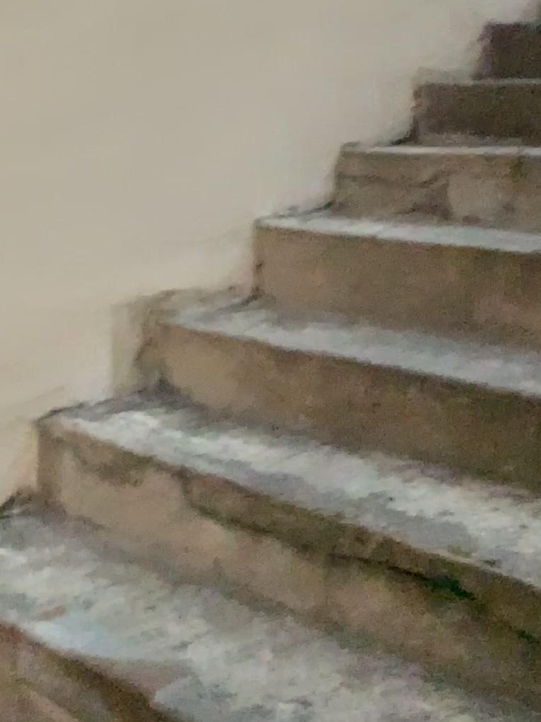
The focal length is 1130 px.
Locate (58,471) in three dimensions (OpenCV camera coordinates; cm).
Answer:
(-37, 19, 197)

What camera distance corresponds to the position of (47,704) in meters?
1.53

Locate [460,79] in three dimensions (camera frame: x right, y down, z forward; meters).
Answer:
(0.50, -0.74, 2.93)

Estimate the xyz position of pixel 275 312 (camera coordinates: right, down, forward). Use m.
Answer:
(0.01, -0.10, 2.31)

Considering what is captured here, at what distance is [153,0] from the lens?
214 centimetres

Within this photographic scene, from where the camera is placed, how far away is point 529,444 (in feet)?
5.46

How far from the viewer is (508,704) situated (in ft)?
4.50

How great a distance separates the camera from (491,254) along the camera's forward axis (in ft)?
6.90

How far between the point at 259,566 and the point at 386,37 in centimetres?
157

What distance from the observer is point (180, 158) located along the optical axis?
7.40 ft

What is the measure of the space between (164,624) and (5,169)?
2.69 ft

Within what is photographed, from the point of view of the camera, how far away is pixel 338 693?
1407 millimetres

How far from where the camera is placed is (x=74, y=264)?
2072 millimetres

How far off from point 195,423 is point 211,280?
43cm

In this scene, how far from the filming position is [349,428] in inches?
74.5

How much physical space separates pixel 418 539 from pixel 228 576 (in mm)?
327
